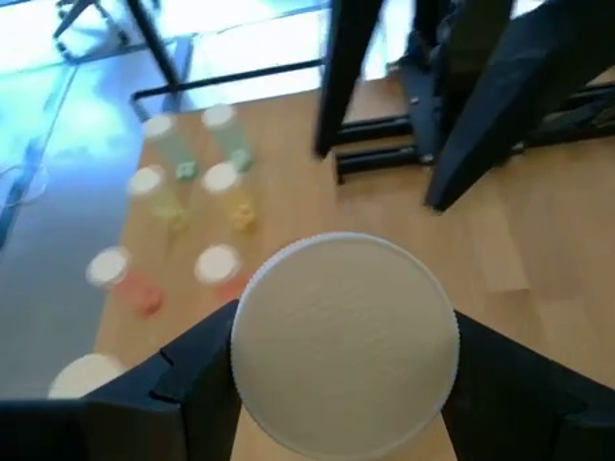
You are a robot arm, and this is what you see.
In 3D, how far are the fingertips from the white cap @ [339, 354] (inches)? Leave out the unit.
0.6
